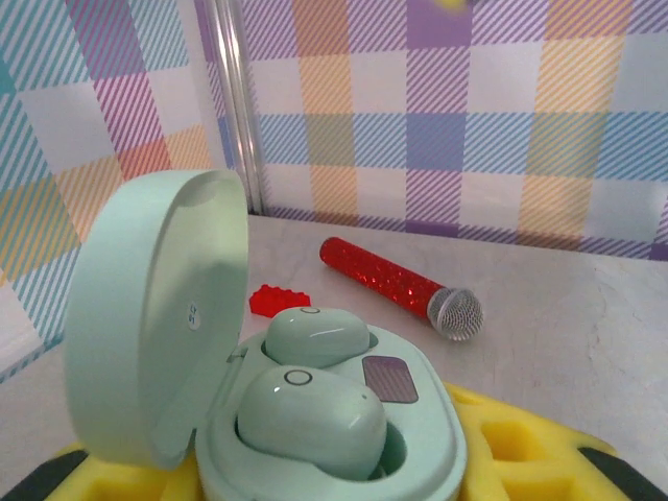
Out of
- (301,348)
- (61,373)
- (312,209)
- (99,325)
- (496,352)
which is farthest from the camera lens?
(312,209)

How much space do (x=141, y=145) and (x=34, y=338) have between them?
0.275m

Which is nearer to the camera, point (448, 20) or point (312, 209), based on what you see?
point (448, 20)

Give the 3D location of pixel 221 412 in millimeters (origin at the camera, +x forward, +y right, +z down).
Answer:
(64, -17, 25)

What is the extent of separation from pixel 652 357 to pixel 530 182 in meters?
0.305

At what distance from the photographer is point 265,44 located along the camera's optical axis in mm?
663

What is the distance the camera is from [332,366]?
0.078 meters

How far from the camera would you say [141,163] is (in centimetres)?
56.6

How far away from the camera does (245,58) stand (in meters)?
0.685

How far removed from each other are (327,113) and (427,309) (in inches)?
15.89

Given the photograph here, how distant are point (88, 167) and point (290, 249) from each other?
0.281 metres

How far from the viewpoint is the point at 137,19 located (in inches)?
20.89

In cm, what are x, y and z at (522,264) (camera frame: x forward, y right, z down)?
(52.1, 24.8, 1.6)

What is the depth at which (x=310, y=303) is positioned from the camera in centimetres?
46.4

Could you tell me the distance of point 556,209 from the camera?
599 millimetres

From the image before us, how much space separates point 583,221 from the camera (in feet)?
1.941

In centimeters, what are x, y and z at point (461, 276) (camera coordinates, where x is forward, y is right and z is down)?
(51.0, 16.7, 3.0)

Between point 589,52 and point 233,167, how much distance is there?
565mm

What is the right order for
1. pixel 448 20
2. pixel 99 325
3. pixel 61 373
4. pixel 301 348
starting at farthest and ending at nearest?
pixel 448 20
pixel 61 373
pixel 301 348
pixel 99 325

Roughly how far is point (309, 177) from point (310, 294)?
1.013 feet

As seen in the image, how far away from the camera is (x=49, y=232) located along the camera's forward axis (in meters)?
0.458

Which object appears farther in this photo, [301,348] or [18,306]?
[18,306]

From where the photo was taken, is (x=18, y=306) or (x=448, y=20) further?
(x=448, y=20)
